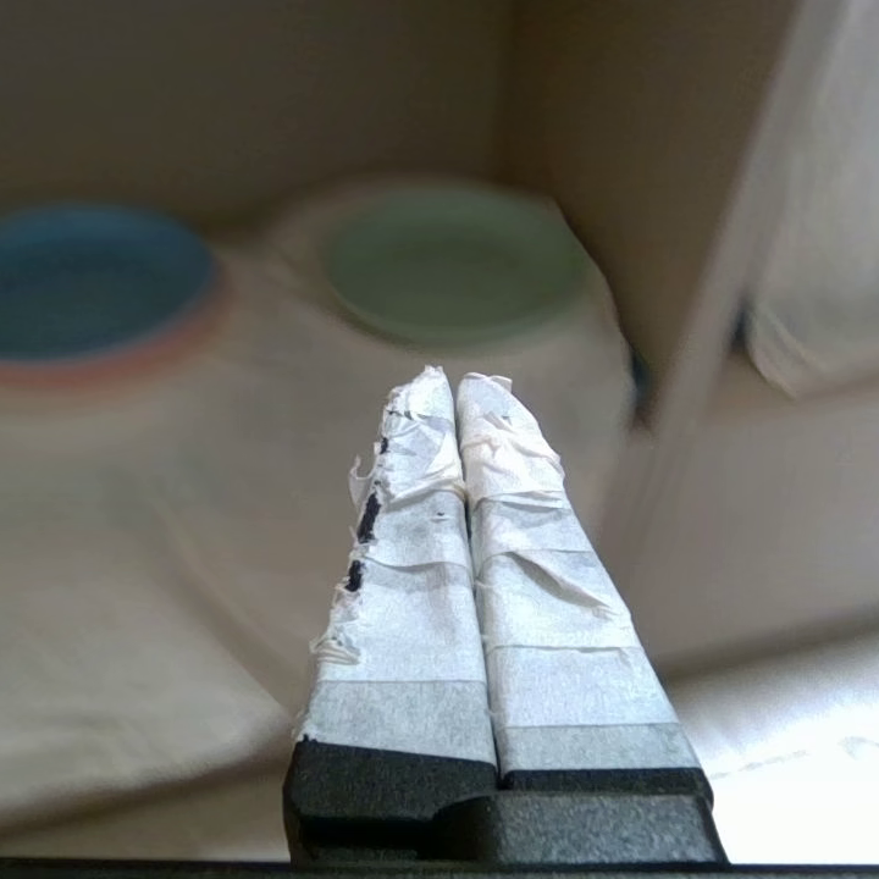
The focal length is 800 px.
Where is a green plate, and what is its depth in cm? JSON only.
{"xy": [453, 261], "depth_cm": 59.5}
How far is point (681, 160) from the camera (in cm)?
50.5
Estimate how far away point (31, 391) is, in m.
0.453
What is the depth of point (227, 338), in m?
0.506
